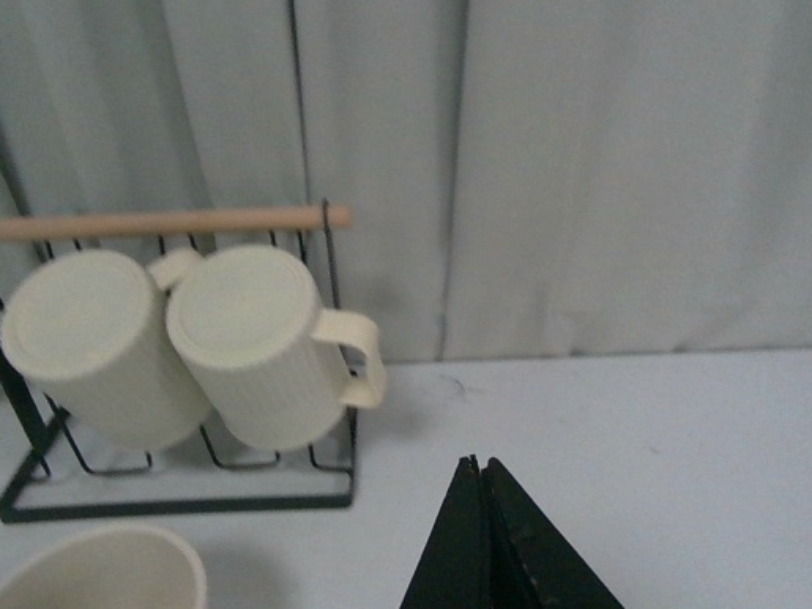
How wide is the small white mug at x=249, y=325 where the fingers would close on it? 7.2 cm
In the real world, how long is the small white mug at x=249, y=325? 11.6 cm
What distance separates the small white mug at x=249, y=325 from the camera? 29.9 cm
